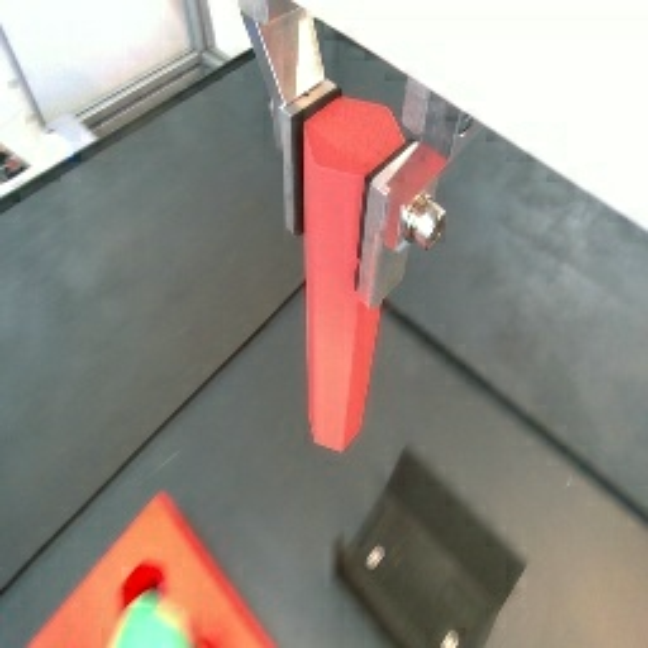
The distance from the camera to the spot at column 315, row 520 is 38cm.
The camera is separated from the spot at column 497, row 482 by 39cm.
Of the spot at column 436, row 310 and the spot at column 49, row 259, the one with the larger depth is the spot at column 436, row 310.
The camera is separated from the spot at column 570, row 272 by 39cm.
From where the picture was taken, the spot at column 277, row 282 is about 49cm away.
The depth of the spot at column 234, row 87 is 46cm.
